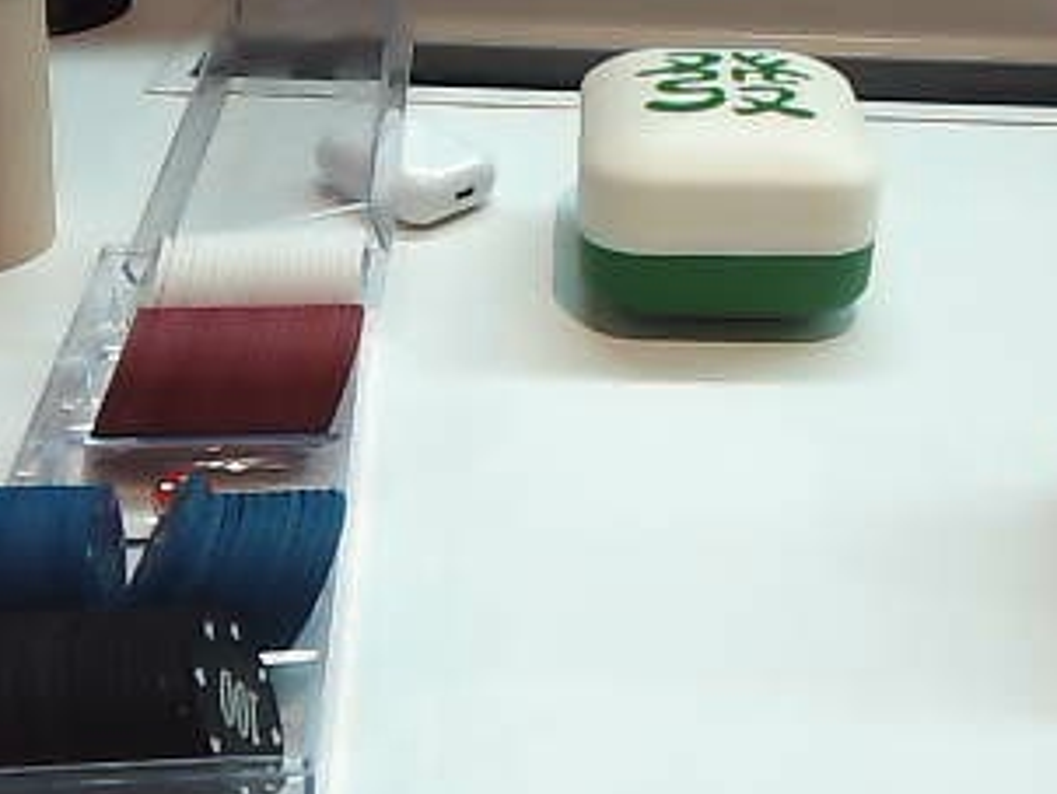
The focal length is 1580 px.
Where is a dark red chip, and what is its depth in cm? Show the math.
Pixel: (253, 369)
Opposite edges: (117, 370), (351, 370)
Span in pixels = 351 - 117 = 234 px
Actual span: about 5.5 cm
Depth = focal length * actual span / span in pixels = 1580 * 5.5 / 234 = 37.1 cm
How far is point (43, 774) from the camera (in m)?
0.276
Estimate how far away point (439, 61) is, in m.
0.662
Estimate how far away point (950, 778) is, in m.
0.315
